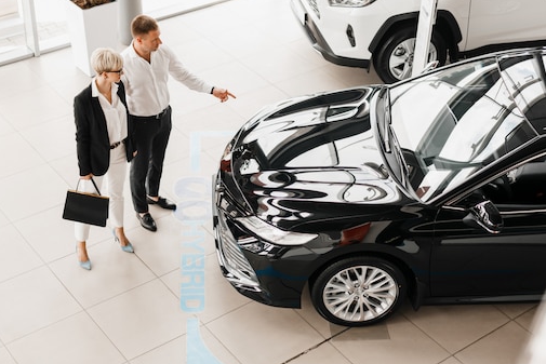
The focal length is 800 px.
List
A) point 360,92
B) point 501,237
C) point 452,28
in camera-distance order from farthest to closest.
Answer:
point 452,28 → point 360,92 → point 501,237

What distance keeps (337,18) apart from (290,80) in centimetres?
99

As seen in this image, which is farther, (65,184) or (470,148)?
(65,184)

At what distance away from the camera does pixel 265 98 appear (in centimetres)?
800

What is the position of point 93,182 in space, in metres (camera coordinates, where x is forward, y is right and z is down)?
(5.42, -1.22, 0.00)

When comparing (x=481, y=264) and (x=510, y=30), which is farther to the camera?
(x=510, y=30)

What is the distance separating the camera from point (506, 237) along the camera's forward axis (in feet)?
16.1

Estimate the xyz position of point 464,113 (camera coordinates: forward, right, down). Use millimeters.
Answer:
(5262, 1261, -449)

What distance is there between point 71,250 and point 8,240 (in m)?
0.52

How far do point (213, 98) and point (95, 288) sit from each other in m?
2.83

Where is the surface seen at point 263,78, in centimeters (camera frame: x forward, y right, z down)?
(836, -10, -109)

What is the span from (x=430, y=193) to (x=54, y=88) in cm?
463

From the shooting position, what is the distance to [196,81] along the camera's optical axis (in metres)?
6.02

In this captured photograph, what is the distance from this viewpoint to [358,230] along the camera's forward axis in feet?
16.1

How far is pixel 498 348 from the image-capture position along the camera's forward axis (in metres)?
5.34

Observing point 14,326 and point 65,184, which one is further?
point 65,184

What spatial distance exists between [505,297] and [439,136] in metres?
1.14

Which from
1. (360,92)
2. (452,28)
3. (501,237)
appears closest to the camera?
(501,237)

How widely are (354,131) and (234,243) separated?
116 cm

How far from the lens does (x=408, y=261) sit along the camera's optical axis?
504 centimetres

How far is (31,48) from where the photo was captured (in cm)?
865

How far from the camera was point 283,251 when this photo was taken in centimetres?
499

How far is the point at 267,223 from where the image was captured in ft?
16.6
